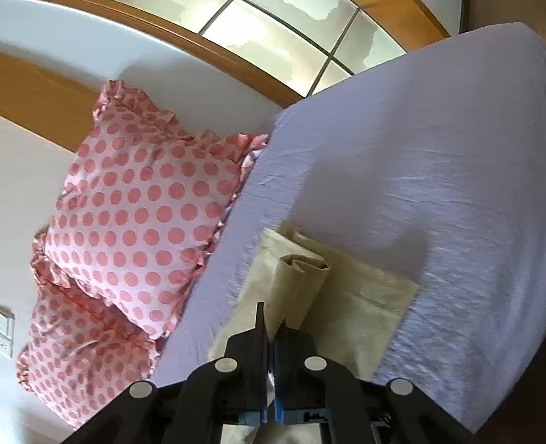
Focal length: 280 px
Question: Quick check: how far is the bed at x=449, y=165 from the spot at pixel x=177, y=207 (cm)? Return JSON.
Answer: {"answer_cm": 41.0}

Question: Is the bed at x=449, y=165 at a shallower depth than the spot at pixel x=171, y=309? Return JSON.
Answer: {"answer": true}

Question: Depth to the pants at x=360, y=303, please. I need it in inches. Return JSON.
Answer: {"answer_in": 5.4}

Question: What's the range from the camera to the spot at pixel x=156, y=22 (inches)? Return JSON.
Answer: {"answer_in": 21.1}

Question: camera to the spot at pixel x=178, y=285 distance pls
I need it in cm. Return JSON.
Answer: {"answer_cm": 46.5}

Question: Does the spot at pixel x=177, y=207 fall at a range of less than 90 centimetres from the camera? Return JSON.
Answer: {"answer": true}

